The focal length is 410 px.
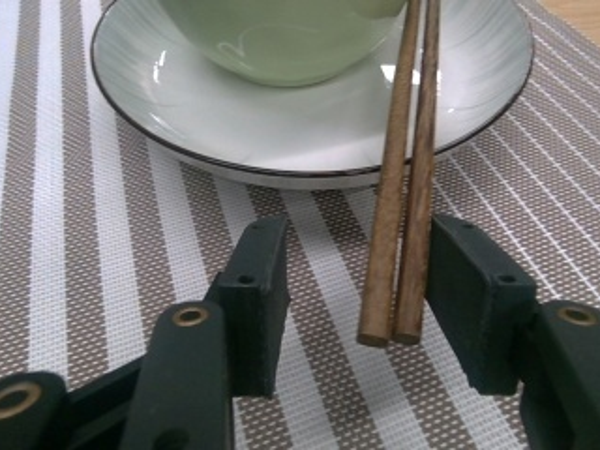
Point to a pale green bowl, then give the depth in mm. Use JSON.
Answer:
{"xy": [284, 38], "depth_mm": 143}

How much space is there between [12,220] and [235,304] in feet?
0.42

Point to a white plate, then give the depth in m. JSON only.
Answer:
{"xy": [203, 113], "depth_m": 0.173}

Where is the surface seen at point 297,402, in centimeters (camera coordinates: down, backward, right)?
(5.0, -11.5, -0.1)

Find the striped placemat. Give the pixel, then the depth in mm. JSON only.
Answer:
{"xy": [60, 233], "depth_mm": 151}

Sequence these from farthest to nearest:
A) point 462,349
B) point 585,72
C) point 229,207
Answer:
point 585,72 → point 229,207 → point 462,349

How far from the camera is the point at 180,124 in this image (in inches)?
6.60

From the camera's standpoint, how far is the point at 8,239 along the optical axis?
0.15 meters

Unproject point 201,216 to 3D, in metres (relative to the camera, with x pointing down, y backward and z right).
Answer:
(-0.003, -0.153, -0.036)

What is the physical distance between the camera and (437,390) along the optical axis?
0.11 meters

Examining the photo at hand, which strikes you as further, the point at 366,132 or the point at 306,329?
the point at 366,132

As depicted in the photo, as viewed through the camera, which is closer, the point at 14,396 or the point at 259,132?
the point at 14,396

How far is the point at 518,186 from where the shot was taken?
156 millimetres

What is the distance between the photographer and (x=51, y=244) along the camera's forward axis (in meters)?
0.15

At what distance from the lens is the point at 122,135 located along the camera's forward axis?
0.18 m

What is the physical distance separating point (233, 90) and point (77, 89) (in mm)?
81

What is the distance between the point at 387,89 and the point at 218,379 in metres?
0.16

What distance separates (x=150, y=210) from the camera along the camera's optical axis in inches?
6.13

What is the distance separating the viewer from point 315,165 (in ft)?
0.51

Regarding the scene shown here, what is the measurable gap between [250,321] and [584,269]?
0.12 m
